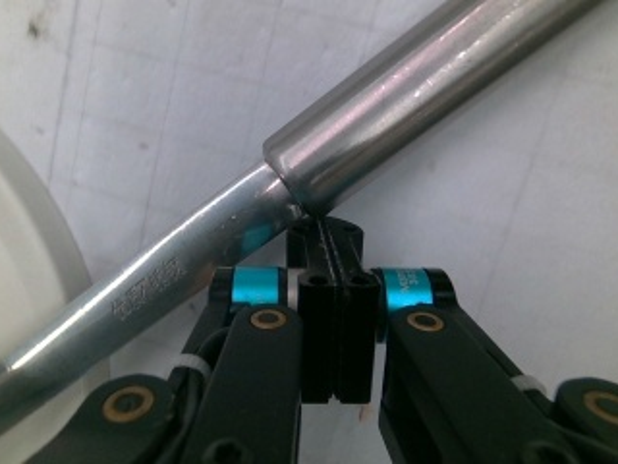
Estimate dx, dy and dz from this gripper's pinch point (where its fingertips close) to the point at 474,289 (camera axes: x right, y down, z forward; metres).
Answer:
(0.043, 0.008, 0.003)

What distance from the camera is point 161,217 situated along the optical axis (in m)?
0.119

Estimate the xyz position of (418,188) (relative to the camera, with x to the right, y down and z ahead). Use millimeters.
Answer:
(29, -11, 113)

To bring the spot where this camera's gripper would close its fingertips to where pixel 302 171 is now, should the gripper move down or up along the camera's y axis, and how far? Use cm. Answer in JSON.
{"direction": "up", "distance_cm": 2.2}

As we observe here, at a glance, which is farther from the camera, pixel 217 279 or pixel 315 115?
pixel 315 115

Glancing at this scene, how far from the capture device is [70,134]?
0.382ft

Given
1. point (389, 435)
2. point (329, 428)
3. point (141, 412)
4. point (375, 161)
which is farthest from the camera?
point (329, 428)

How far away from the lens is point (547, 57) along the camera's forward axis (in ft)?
0.347

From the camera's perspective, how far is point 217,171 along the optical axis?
11.5 cm

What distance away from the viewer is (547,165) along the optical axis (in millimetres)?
110

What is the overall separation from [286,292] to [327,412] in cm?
6.4

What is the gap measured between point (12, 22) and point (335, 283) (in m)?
0.118

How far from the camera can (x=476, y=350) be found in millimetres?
64

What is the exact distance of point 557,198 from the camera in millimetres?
111

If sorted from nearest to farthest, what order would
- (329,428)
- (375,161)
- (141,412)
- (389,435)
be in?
(141,412)
(389,435)
(375,161)
(329,428)

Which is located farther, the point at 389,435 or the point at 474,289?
the point at 474,289

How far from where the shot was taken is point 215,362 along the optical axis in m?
0.068

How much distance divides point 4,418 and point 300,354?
8.5 cm

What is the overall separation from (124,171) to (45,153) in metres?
0.025

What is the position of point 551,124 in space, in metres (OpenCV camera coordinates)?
(0.060, -0.027, 0.108)

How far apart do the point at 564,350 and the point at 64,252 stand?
0.467 feet

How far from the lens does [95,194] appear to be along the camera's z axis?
11.9cm

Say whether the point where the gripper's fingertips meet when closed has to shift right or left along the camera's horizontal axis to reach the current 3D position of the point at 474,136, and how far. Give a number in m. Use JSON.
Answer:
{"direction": "right", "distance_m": 0.040}

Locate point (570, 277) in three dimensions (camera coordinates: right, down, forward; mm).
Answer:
(69, 12, 114)

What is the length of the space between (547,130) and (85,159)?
4.91 inches

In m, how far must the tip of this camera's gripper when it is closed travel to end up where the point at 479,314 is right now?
0.047

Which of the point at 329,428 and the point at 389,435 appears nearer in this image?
the point at 389,435
